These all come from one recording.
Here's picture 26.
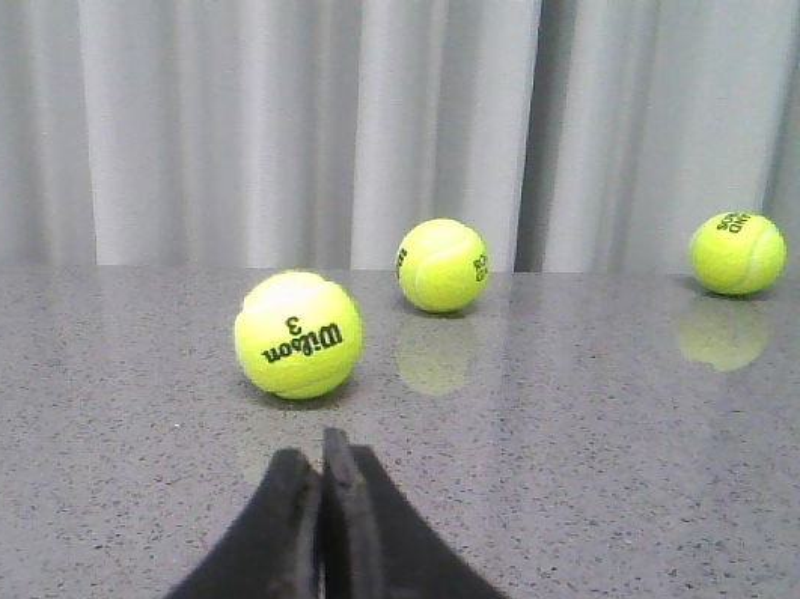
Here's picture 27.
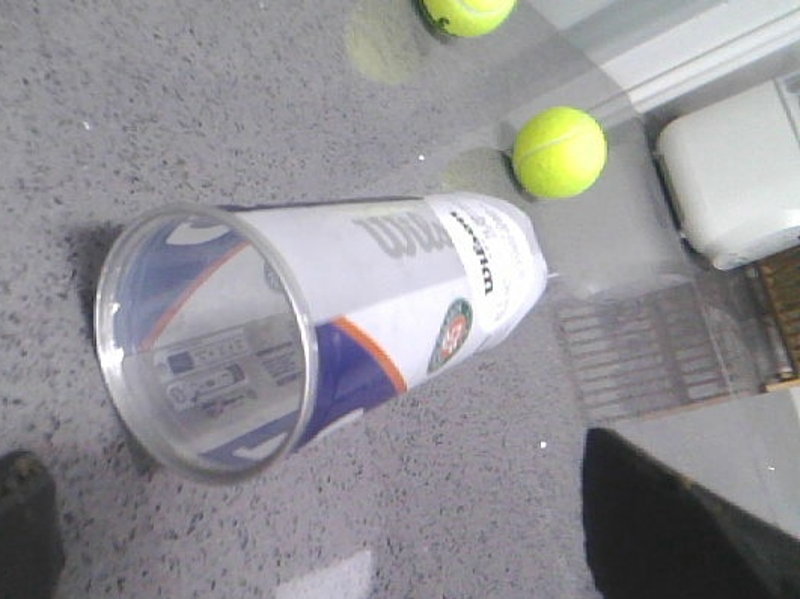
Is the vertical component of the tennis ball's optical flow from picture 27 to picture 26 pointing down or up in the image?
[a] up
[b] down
b
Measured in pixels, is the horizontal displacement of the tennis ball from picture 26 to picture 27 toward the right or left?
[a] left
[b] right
b
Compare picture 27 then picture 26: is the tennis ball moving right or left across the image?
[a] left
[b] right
a
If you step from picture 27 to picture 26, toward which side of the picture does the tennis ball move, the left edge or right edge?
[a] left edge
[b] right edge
a
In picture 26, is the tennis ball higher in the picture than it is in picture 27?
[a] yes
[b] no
b
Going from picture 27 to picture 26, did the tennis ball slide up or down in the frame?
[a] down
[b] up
a
